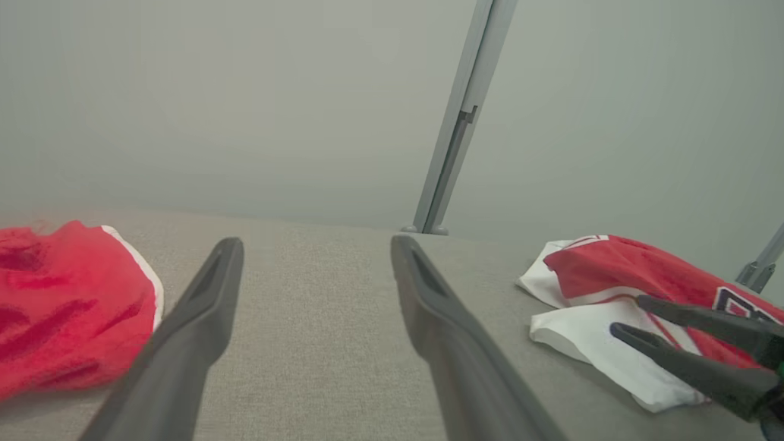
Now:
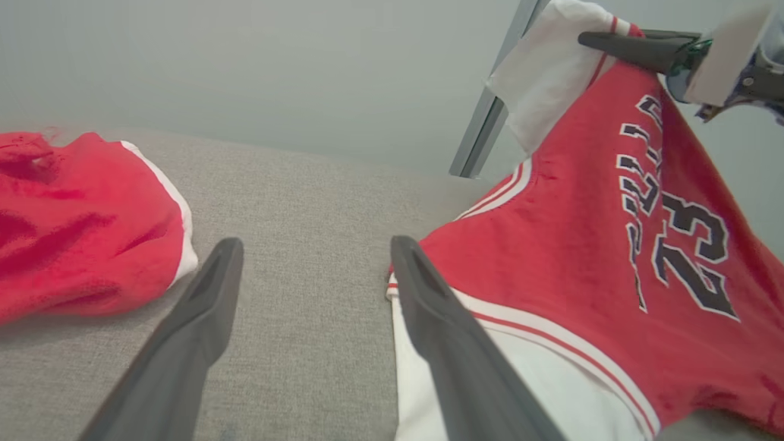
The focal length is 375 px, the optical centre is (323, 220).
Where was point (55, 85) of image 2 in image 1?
[40, 168]
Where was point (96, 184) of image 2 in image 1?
[78, 269]
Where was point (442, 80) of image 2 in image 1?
[397, 145]
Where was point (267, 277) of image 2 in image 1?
[230, 344]
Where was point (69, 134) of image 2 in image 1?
[54, 224]
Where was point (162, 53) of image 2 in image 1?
[141, 136]
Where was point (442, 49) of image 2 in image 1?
[394, 118]
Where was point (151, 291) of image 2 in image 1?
[126, 364]
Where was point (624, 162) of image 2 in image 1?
moved
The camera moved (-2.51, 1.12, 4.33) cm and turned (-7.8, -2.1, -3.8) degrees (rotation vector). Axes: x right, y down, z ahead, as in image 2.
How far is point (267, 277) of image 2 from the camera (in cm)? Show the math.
Same point in image 1: (230, 344)
Lens distortion: small
Without the rotation = (230, 344) rotated by (7.8, 2.1, 3.8) degrees = (241, 283)
Shift in x = 241 - 267 = -26 px
Pixels from centre = 241 - 323 = -82 px
Depth = (focal length * move right - pixels from centre * move ahead) / shift = (375 * (-2.51) - (-82) * 4.33) / (-26) = (-941.25 - (-355.06)) / (-26) = -586.19 / (-26) = 22.5 cm
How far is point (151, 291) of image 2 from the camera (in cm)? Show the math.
Same point in image 1: (126, 364)
Lens distortion: small
Without the rotation = (126, 364) rotated by (7.8, 2.1, 3.8) degrees = (143, 294)
Shift in x = 143 - 151 = -8 px, too small to triangulate
Depth ≈ 17.9 cm
